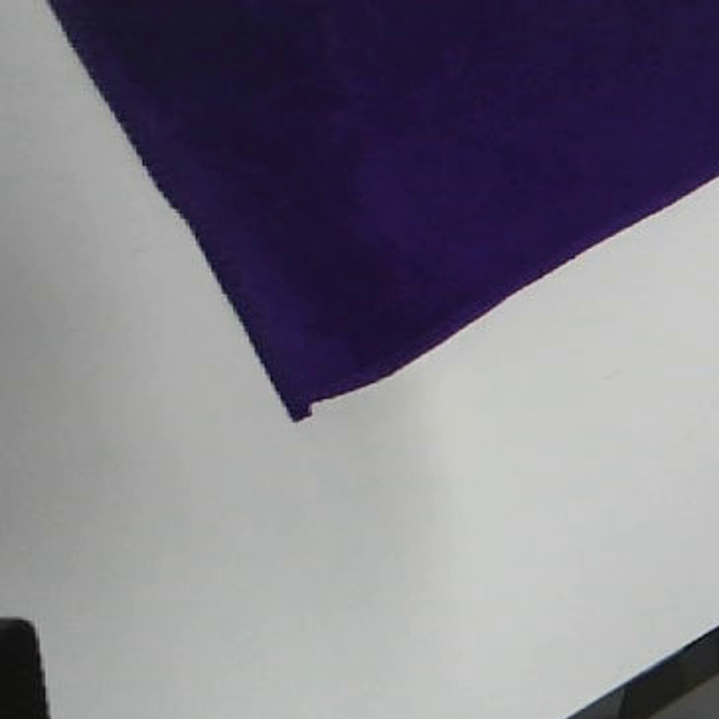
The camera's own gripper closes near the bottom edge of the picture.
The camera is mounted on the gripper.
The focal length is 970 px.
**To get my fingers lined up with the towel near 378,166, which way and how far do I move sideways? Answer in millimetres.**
Best guess: 13 mm to the left.

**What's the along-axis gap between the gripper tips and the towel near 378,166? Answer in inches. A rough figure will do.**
6 in more.

